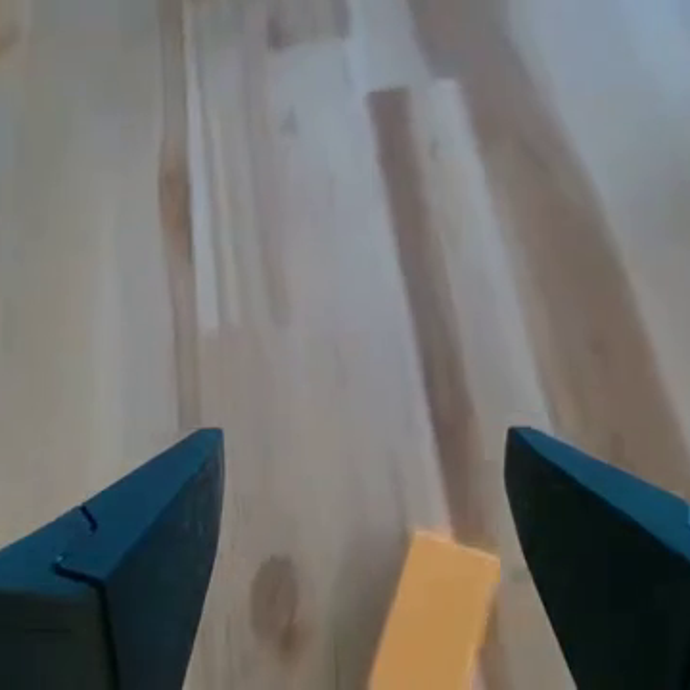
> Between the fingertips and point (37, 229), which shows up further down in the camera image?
The fingertips
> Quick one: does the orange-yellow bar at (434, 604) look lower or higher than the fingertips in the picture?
Lower
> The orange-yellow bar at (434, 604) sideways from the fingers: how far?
2.9 cm to the right
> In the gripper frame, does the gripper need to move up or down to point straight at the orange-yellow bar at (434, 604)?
Down
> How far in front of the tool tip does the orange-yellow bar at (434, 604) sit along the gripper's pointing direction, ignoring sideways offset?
Around 6.3 cm
